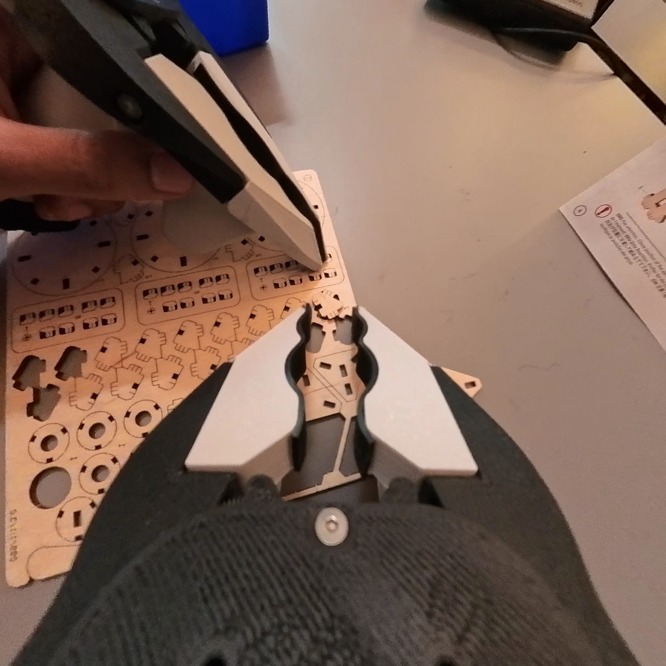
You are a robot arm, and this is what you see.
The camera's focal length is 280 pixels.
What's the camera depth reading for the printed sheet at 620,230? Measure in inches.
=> 6.8 in
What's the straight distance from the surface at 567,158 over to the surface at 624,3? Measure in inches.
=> 8.1 in
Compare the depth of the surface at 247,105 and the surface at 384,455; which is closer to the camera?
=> The surface at 384,455
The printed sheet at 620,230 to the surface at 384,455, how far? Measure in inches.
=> 8.5 in
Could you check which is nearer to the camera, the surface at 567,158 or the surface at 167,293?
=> The surface at 167,293
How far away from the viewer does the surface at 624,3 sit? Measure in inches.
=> 10.1 in
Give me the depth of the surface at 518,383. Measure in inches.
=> 6.3 in
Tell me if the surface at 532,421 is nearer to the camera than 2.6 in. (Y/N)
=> N
